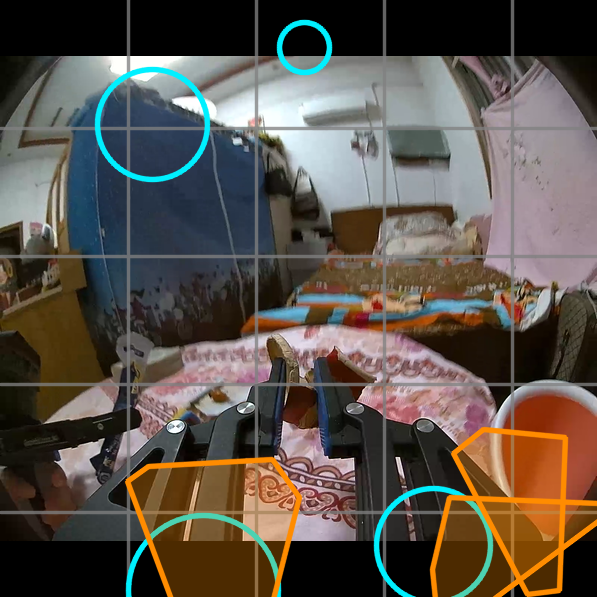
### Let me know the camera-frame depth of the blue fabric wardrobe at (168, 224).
86.9 cm

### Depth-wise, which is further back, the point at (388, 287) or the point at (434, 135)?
The point at (434, 135)

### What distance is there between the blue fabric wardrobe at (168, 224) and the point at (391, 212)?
217.9 cm

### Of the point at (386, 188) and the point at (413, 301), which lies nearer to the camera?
The point at (413, 301)

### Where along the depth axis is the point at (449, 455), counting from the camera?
4.7 cm

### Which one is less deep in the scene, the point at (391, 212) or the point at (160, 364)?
The point at (160, 364)

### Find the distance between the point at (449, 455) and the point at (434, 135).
299.2 cm

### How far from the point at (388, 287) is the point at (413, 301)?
26.1 cm

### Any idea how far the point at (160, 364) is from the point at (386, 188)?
265.6 cm

